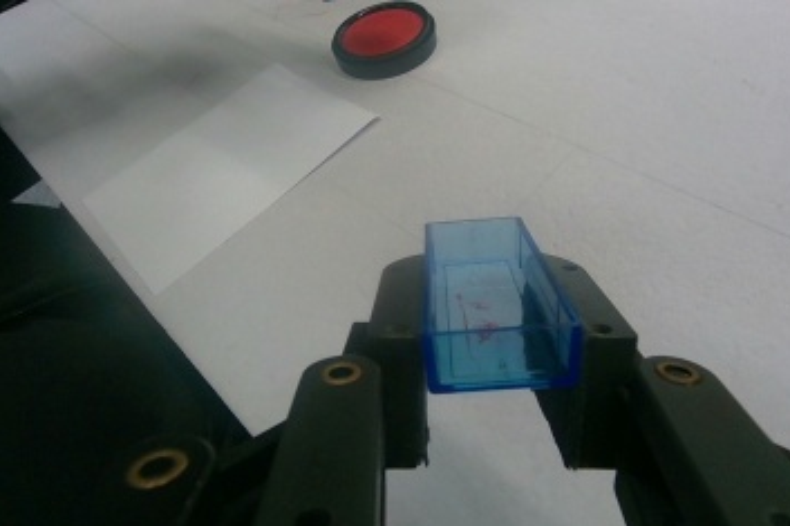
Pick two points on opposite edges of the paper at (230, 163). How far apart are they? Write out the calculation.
Actual size ~ 14.9 cm
Edge pixels: (120, 247), (326, 92)
Apparent size = sqrt((326 - 120)**2 + (247 - 92)**2) = 258 px
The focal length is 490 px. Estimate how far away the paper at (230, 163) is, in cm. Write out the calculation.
Depth = focal length * actual size / apparent size = 490 * 14.9 / 258 = 28.3 cm
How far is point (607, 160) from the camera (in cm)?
23.8
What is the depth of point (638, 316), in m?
0.19
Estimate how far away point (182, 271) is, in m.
0.24
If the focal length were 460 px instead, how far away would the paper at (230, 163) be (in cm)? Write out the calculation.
Depth = focal length * actual size / apparent size = 460 * 14.9 / 258 = 26.6 cm
